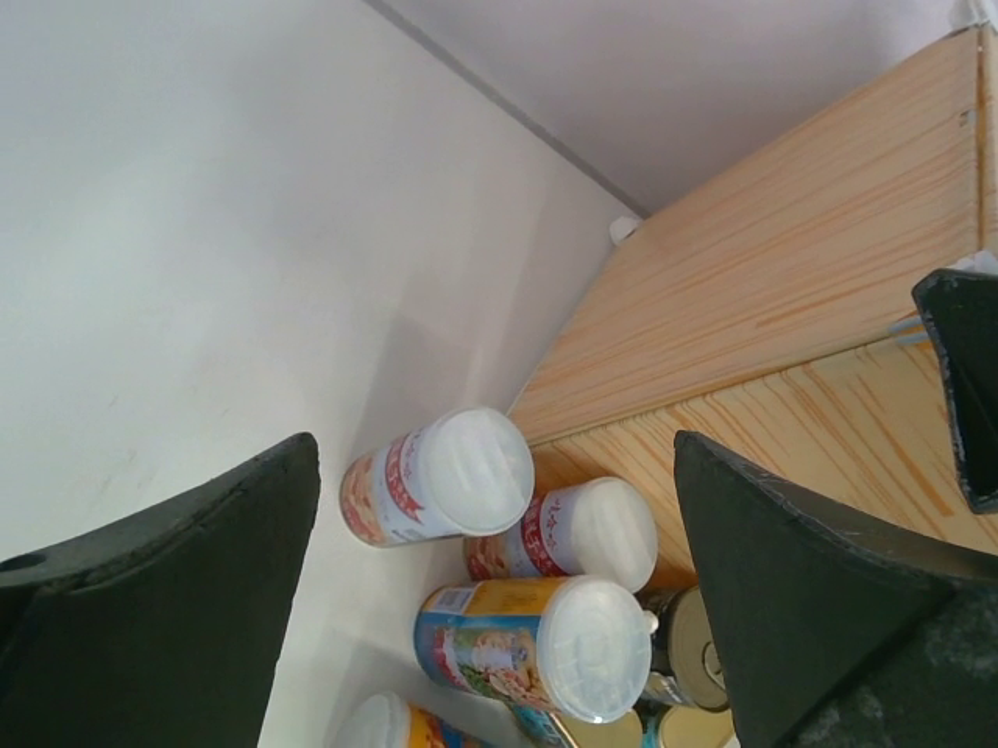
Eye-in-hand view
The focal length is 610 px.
Query: Which has the lower depth value, the white-lidded can at pixel (456, 476) or the dark can at pixel (683, 678)? Tell me briefly.
Result: The white-lidded can is closest.
Query: Width of the white-lidded can at pixel (456, 476) please. Tell me briefly.
Result: About 2.3 inches across.
Query: How far is the dark can at pixel (683, 678) away from the white-lidded can at pixel (456, 476)? Tell me briefly.
Result: About 7.4 inches, straight-line.
